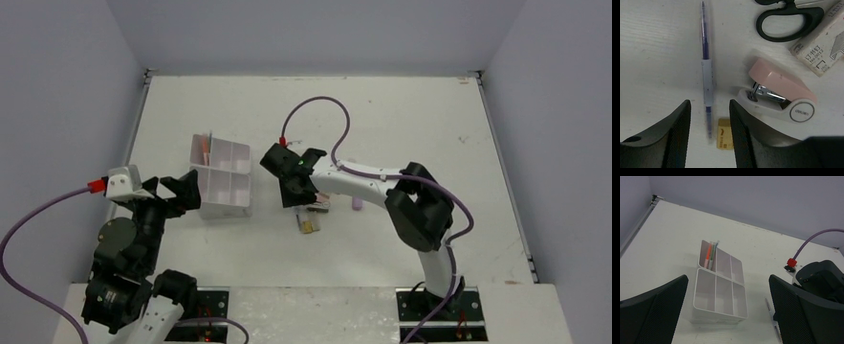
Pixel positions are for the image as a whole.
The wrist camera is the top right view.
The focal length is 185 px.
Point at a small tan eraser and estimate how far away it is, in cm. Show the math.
Location: (723, 134)
Edges: (725, 118), (725, 149)
Span in pixels = 149 − 118 = 31 px
Actual span ≈ 3.4 cm
Distance from the camera = focal length × actual span ÷ span in pixels = 185 × 3.4 ÷ 31 = 20.3 cm
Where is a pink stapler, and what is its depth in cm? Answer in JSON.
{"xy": [778, 97], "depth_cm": 15.6}
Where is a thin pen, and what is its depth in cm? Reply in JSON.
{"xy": [706, 56], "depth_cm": 16.2}
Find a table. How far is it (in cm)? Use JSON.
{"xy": [628, 32], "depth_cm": 15.7}
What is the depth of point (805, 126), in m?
0.196
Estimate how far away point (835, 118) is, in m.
0.190
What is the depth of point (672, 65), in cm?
17.0
